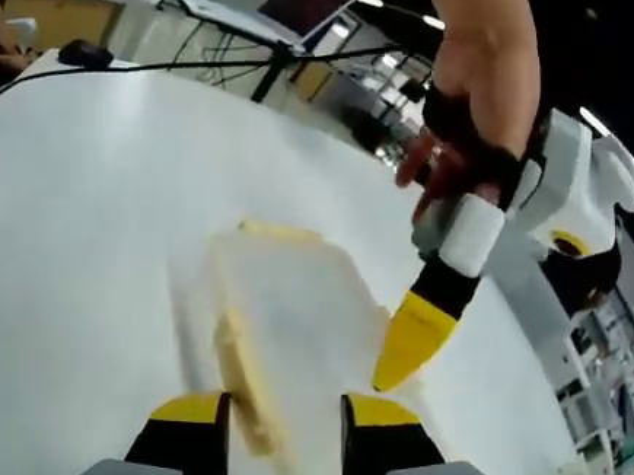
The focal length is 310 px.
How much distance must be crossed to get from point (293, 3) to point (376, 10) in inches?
231.10

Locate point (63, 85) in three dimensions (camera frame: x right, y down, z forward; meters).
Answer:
(-0.323, -0.214, 0.267)

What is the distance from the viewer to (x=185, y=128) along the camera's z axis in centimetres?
35.9

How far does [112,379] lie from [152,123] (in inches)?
12.12

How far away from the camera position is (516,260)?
0.871m

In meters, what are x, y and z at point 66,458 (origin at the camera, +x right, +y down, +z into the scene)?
(-0.115, 0.103, 0.080)

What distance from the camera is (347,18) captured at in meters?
4.835

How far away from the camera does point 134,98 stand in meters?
0.341

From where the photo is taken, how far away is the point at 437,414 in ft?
0.878

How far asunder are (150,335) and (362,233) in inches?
13.18

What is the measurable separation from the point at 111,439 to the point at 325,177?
0.478m

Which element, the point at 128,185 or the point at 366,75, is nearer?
the point at 128,185

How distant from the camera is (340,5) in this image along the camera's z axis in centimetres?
52.2

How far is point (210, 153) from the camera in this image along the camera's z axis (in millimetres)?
348

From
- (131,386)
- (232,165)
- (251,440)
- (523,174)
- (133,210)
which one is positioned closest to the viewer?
(251,440)

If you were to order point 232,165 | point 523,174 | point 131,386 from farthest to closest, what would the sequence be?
point 232,165 → point 523,174 → point 131,386

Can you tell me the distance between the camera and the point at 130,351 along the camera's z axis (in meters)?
0.144

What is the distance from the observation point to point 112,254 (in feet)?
0.586

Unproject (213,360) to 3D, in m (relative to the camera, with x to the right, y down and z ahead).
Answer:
(-0.064, 0.078, 0.176)

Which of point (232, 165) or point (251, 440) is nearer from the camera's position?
point (251, 440)

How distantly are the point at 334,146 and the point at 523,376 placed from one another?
2.253 ft

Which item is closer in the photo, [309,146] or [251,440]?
[251,440]
